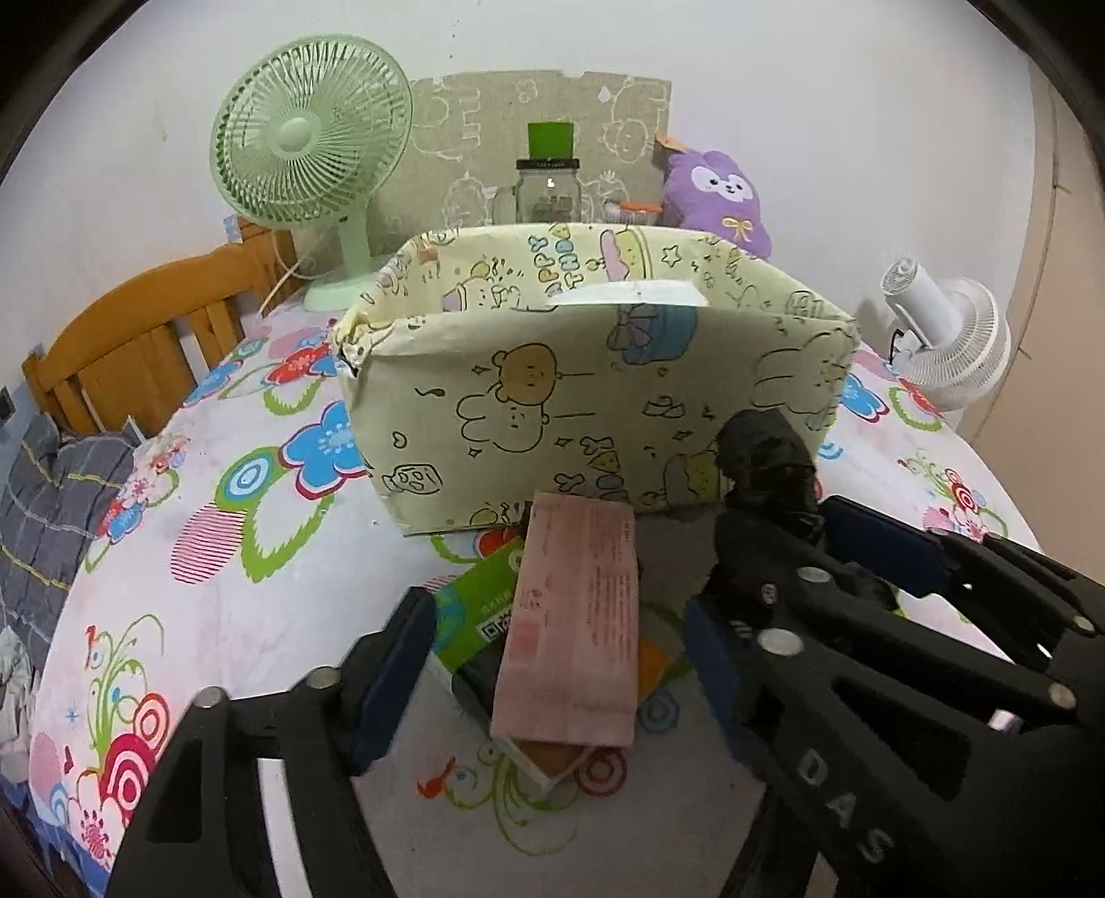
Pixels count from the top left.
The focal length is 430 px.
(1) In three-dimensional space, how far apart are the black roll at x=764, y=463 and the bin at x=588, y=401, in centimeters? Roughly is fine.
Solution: Approximately 6 cm.
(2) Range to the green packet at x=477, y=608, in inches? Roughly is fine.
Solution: Approximately 5 in.
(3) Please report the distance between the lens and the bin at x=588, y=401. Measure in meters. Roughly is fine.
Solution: Approximately 0.14 m.
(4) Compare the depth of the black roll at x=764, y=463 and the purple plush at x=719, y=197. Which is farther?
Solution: The purple plush.
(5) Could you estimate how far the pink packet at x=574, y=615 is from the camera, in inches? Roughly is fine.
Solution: Approximately 5 in.
